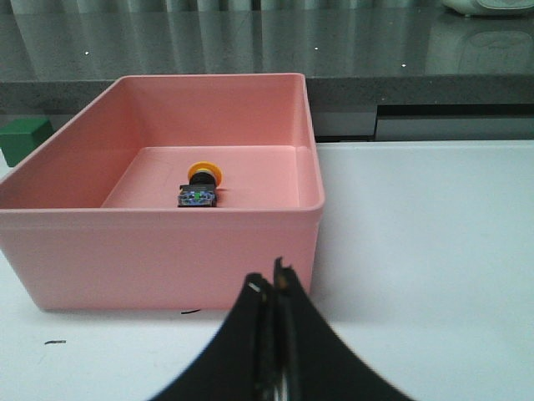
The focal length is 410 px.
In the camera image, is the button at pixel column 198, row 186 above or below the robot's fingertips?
above
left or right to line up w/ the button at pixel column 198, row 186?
left
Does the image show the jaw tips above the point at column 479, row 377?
yes
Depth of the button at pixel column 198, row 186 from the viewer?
approx. 42.7 cm
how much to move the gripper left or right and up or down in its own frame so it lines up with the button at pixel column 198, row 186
left by 7.3 cm / down by 7.5 cm
